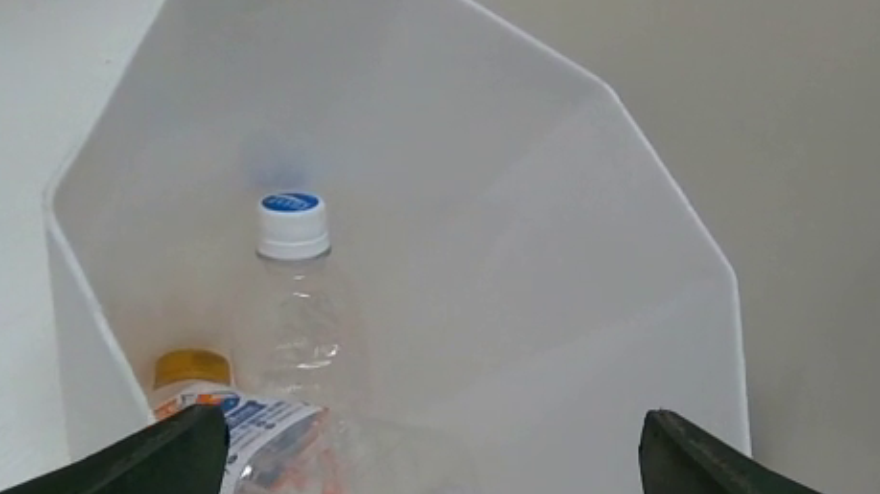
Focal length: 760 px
Taking the bottle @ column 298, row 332 as the fixed target, in which direction, right or left, must the bin @ column 549, row 293 travel within the frame?
1: left
2: right
1: left
To get the white cap @ column 292, row 219 to the bottle, which way does it have to go in the frame: down or up?
1: up
2: down
2: down
Where the bin @ column 549, row 293 currently is, that's where the white cap @ column 292, row 219 should go; what's the move in the camera's left/right, up/down and forward/back directions?
1: right by 0.110 m, down by 0.031 m, forward by 0.011 m
2: left by 0.110 m, down by 0.031 m, forward by 0.011 m
3: right by 0.110 m, up by 0.031 m, forward by 0.011 m
4: left by 0.110 m, up by 0.031 m, forward by 0.011 m
1: right by 0.110 m, down by 0.031 m, forward by 0.011 m
Is the white cap @ column 292, row 219 wider than 0.017 m across?
1: Yes
2: No
1: Yes
